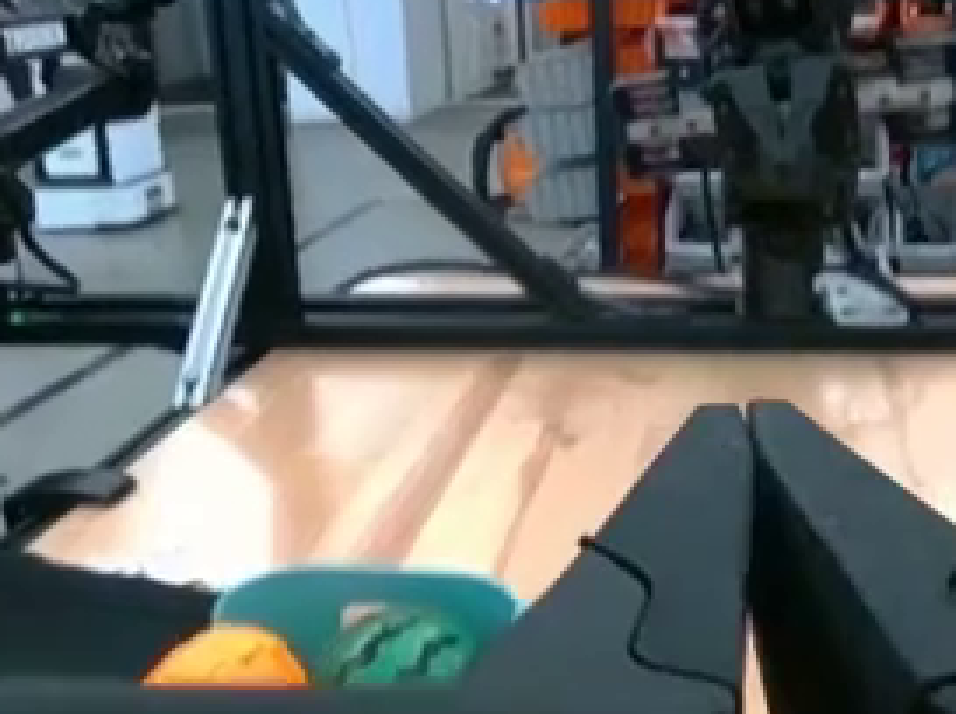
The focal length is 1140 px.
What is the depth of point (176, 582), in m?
0.462
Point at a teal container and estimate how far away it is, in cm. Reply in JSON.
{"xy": [292, 600], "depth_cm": 38.1}
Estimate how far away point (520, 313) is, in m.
0.812
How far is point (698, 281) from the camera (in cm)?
85.1
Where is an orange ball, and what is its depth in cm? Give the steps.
Pixel: (239, 652)
Opposite edges: (166, 658), (295, 658)
Span in pixels = 295 − 166 = 129 px
Physical span ≈ 3.5 cm
Depth = focal length × physical span / span in pixels = 1140 × 3.5 / 129 = 30.9 cm
